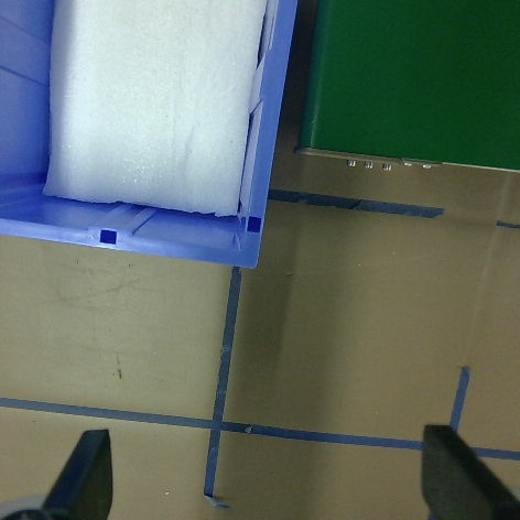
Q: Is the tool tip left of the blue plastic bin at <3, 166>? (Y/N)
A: N
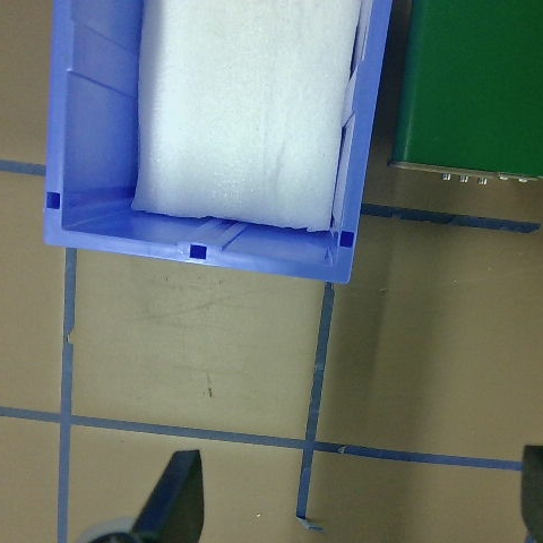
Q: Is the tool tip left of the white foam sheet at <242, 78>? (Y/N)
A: N
